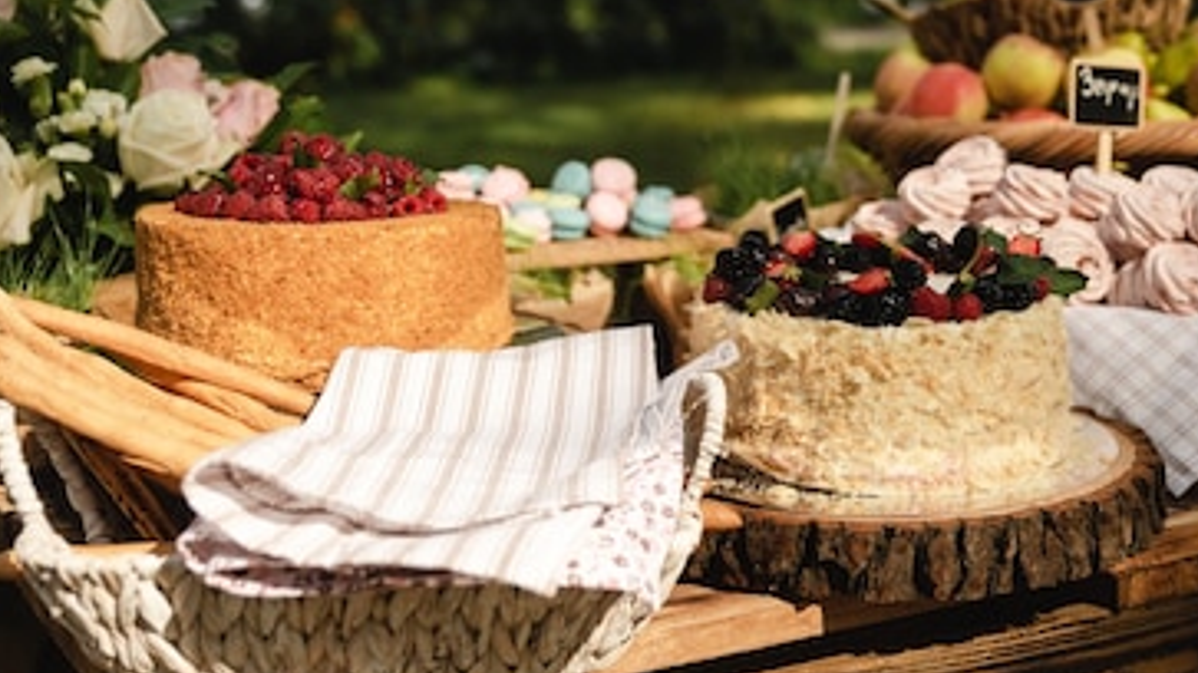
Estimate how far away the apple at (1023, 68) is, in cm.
303.5
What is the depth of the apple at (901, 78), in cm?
321.8
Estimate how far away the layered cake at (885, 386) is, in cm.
192.7
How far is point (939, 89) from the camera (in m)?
3.000
